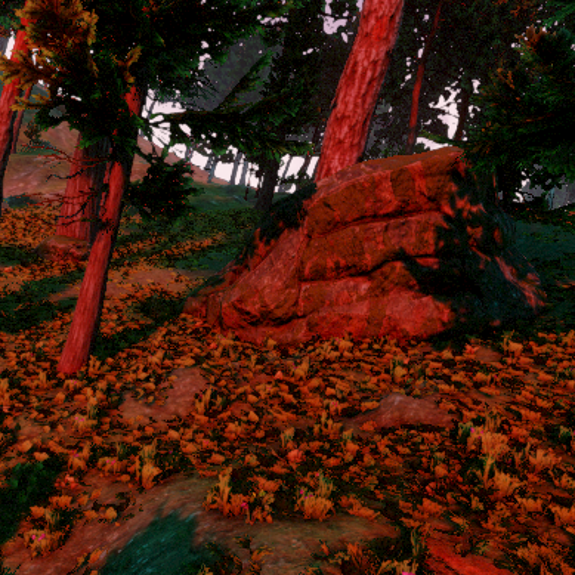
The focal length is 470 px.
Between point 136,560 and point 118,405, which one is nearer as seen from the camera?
point 136,560

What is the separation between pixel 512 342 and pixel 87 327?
1024 cm

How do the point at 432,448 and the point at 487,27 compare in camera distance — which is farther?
the point at 487,27

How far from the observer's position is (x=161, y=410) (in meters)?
9.57

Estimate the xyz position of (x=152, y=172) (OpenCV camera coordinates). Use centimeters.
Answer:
(-411, -352, 1414)

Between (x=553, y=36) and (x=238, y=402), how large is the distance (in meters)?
15.7

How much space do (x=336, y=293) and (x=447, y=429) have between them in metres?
6.13

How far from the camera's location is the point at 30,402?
31.7ft

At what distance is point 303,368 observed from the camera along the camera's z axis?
10.7 metres

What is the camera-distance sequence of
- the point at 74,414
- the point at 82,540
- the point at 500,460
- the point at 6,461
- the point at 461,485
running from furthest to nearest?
the point at 74,414
the point at 6,461
the point at 500,460
the point at 82,540
the point at 461,485

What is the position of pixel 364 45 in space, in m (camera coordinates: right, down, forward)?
(2.51, -7.98, 15.29)

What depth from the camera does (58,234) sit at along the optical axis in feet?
77.2

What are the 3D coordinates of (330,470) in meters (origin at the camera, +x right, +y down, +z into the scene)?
(0.53, 2.31, 6.13)

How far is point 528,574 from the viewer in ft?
13.7

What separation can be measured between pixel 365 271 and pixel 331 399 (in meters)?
4.38

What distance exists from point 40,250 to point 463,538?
2315 centimetres

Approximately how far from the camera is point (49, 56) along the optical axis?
26.8 feet

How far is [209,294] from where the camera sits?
16.2 meters

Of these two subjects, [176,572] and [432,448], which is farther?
[432,448]

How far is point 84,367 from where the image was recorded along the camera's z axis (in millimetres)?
11611

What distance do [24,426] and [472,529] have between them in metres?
7.96

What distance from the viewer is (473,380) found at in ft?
29.7

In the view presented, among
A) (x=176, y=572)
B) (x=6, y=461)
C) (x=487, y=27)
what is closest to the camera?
(x=176, y=572)
